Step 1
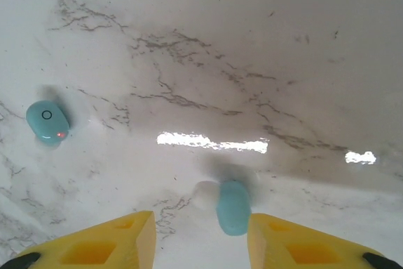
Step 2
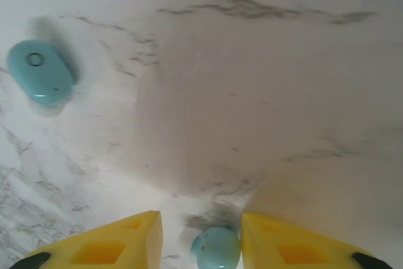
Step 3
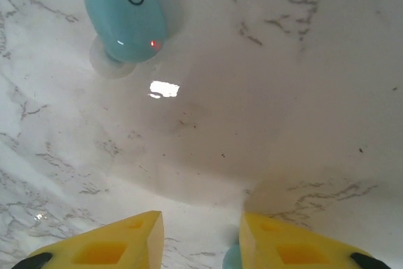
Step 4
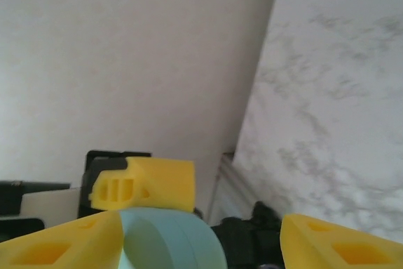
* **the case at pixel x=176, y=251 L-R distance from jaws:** left by 0.8 centimeters
